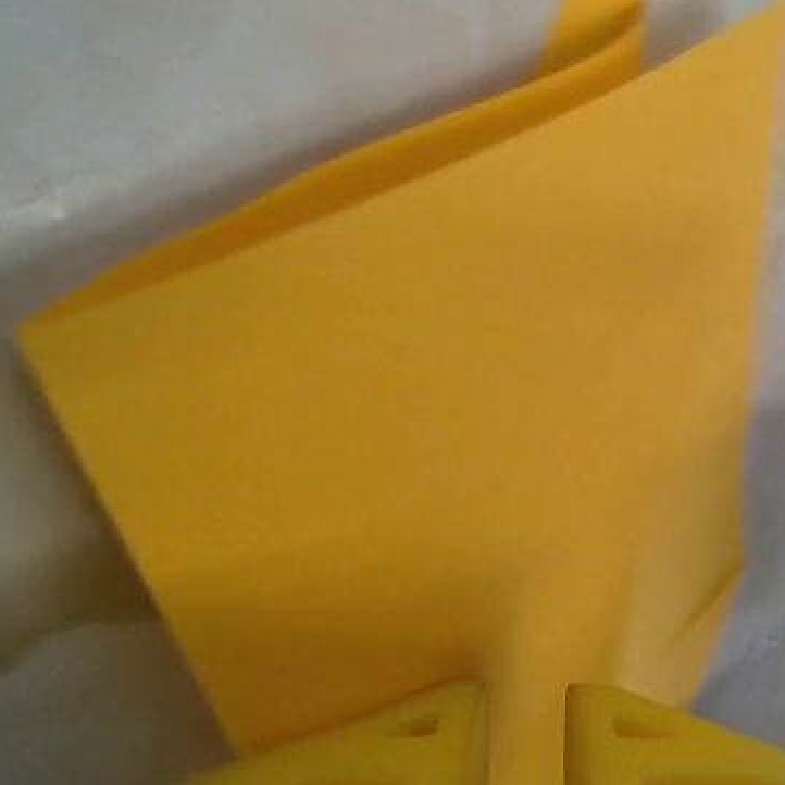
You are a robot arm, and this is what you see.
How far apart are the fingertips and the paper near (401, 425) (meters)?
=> around 0.041 meters
